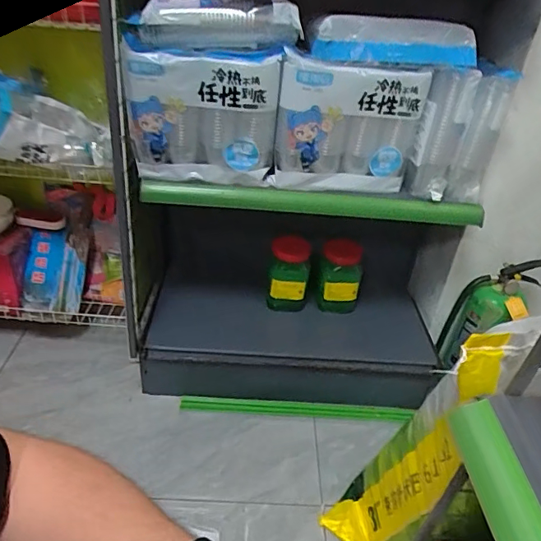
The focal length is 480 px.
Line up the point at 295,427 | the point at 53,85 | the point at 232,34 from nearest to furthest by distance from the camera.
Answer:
the point at 232,34 → the point at 53,85 → the point at 295,427

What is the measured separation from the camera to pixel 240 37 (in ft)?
2.496

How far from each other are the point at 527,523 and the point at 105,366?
1.000 m

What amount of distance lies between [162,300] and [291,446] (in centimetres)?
47.0

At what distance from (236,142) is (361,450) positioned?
0.711 meters

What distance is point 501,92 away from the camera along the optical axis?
85.1cm

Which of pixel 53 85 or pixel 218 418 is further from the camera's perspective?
pixel 218 418

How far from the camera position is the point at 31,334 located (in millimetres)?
1224

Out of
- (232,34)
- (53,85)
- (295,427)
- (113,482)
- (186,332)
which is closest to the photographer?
(113,482)

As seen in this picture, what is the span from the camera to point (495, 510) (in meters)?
0.369

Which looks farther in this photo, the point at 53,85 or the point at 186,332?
the point at 186,332

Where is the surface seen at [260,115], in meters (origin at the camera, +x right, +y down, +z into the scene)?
(-0.017, -0.263, 0.817)

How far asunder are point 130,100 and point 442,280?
2.690 feet

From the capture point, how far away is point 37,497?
328 mm

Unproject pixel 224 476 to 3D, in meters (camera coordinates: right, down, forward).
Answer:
(-0.095, 0.431, 1.008)

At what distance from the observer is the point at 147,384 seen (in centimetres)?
111.9

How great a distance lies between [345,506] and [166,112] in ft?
2.666

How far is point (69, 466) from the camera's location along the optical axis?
34.7cm

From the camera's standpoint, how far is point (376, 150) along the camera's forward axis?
0.925 m

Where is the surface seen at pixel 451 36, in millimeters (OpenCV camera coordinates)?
(307, -396, 814)

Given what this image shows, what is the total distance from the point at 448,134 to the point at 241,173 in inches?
15.19

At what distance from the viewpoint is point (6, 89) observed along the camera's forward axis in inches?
34.27

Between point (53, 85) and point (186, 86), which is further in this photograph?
point (53, 85)
